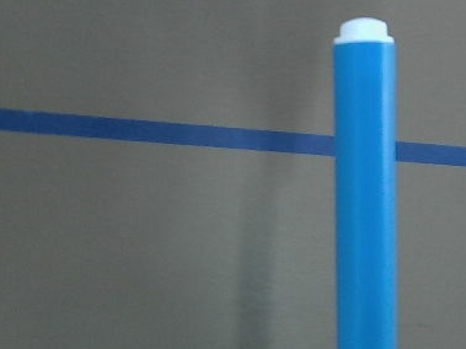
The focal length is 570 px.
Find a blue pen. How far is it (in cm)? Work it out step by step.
Position in the image: (363, 46)
Endpoints: (335, 210), (393, 209)
Span in pixels = sqrt((393 - 335)^2 + (210 - 209)^2) = 58 px
True span: about 1.4 cm
Depth = focal length * true span / span in pixels = 570 * 1.4 / 58 = 13.8 cm
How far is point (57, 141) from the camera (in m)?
0.263
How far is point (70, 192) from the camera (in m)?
0.267
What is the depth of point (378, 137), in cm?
13.7
